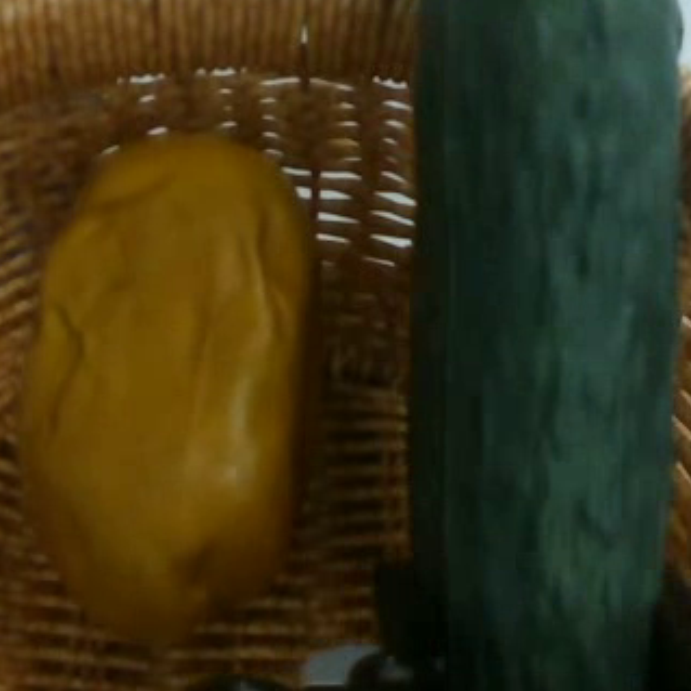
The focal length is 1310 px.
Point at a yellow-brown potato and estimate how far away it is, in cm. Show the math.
Pixel: (170, 375)
Edges: (131, 640), (201, 130)
Size in pixels = √((201 - 131)² + (640 - 130)²) = 515 px
Actual size ≈ 9.3 cm
Distance = focal length × actual size / size in pixels = 1310 × 9.3 / 515 = 23.7 cm
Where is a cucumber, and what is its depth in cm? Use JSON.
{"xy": [551, 310], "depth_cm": 14.7}
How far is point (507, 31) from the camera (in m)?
0.146
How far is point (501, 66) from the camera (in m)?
0.147
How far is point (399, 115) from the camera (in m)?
0.240
